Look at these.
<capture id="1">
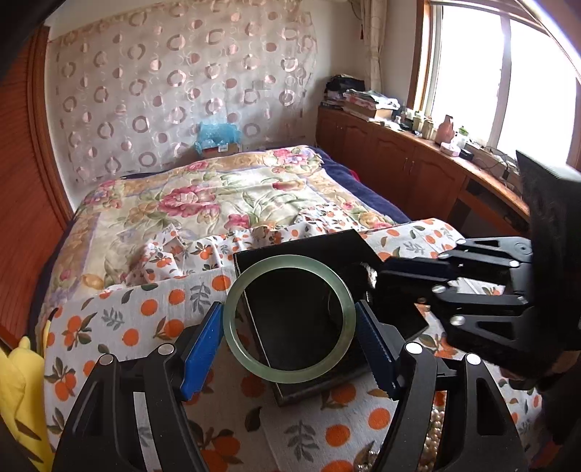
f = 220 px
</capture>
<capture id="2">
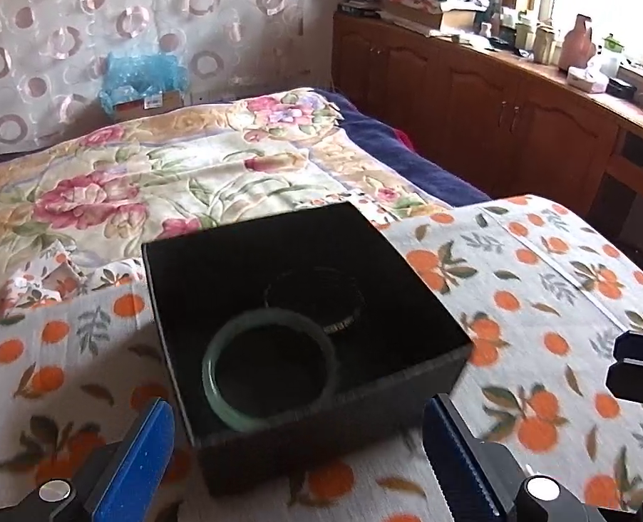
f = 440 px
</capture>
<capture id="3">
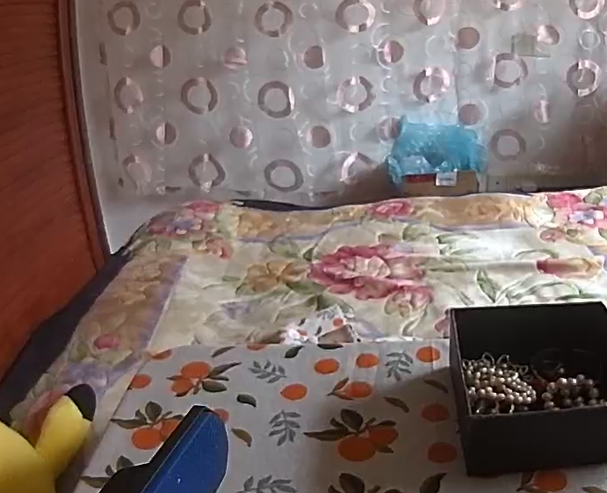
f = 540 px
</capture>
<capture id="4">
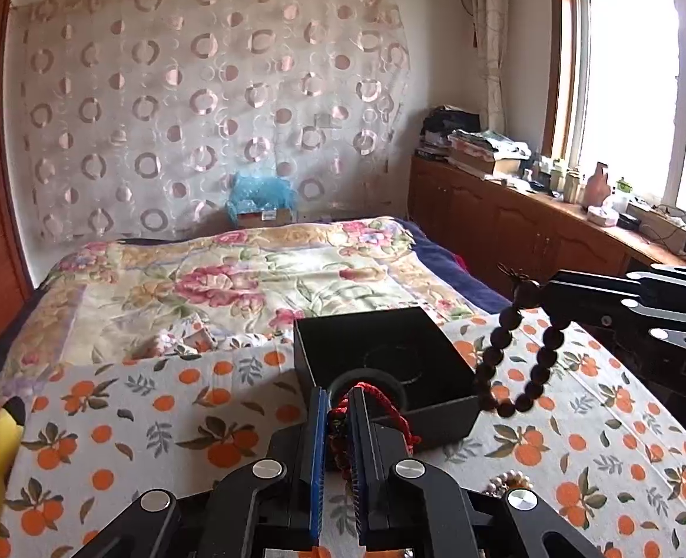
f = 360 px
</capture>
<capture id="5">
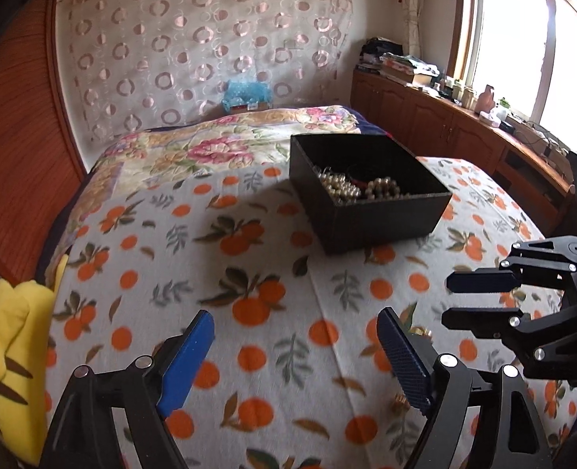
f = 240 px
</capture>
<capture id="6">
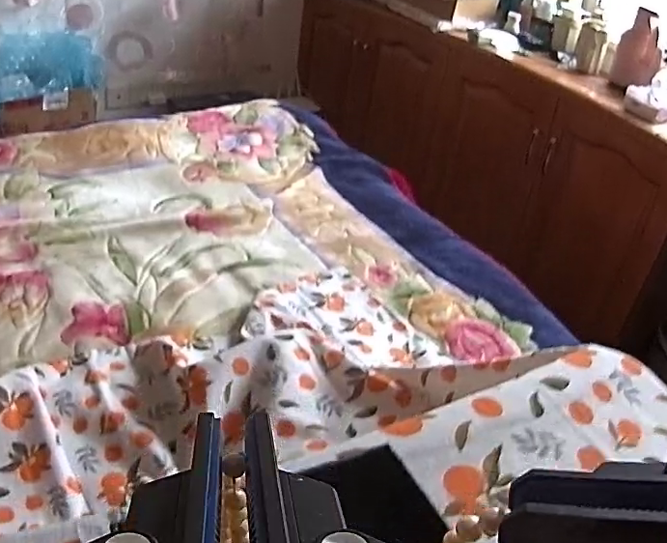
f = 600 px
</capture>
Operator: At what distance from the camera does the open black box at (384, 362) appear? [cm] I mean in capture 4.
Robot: 34.8 cm
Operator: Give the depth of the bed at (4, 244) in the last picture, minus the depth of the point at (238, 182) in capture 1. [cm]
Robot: -13.2 cm
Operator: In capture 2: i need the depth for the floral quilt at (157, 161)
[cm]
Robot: 105.1 cm
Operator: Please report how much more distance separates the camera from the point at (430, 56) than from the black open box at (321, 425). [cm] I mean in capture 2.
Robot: 142.4 cm
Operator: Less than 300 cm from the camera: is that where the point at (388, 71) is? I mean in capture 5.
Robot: yes
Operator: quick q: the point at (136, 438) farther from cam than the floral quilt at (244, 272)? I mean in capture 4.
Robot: no
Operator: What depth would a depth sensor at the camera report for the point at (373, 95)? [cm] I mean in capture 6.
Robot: 193.3 cm
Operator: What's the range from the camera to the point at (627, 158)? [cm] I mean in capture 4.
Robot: 137.4 cm
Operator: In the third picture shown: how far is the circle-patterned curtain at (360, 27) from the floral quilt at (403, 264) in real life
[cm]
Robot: 118.2 cm
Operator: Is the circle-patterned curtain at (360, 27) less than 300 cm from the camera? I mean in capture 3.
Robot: yes
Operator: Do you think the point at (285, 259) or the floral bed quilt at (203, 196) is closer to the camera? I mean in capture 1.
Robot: the point at (285, 259)
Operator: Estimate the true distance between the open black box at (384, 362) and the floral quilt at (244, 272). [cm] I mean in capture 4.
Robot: 88.8 cm
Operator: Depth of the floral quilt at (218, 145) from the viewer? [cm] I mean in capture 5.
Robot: 100.1 cm
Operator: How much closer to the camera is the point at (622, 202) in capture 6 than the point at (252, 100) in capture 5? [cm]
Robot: 39.8 cm
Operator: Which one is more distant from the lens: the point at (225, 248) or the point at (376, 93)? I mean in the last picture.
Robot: the point at (376, 93)
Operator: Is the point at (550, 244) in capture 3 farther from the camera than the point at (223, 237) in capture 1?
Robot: yes
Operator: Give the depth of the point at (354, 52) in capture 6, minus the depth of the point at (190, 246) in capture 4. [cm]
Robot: 65.7 cm
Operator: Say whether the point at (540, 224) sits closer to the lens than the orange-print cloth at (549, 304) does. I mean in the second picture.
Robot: no
